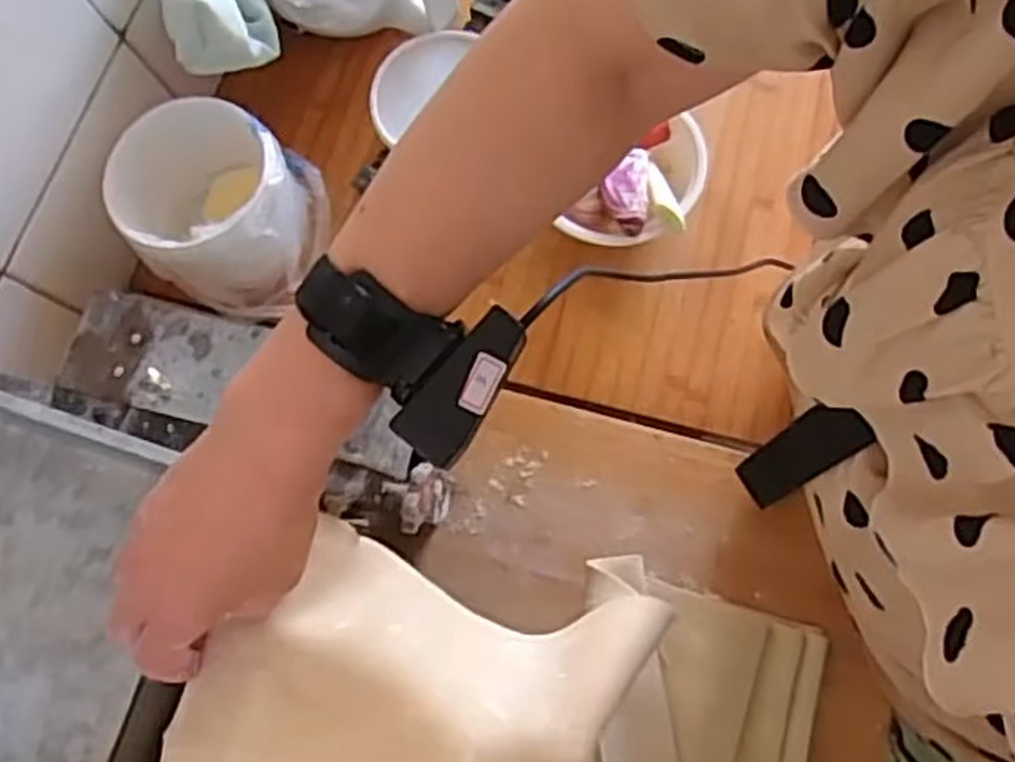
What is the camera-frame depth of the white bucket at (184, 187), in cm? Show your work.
Edge pixels: (118, 139), (312, 263)
Actual span parallel to the image plane ≈ 18.5 cm
Apparent span = √((312 - 118)² + (263 - 139)²) = 230 px
Focal length ≈ 900 px
Depth = focal length × actual span / apparent span = 900 × 18.5 / 230 = 72.4 cm
